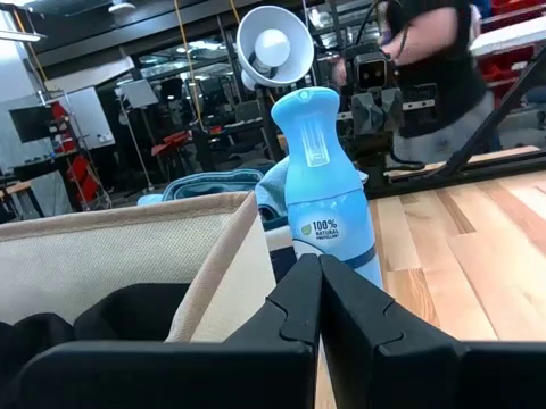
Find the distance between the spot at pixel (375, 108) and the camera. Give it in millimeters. Approximately 538 mm.
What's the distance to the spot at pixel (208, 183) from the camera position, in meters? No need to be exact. Approximately 0.53 m.
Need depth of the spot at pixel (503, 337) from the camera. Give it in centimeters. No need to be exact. Approximately 31 cm.
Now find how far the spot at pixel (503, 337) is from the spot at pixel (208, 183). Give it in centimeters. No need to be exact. Approximately 39 cm.
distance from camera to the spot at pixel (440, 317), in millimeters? Approximately 357 mm.
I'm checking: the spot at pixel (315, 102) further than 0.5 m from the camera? No.
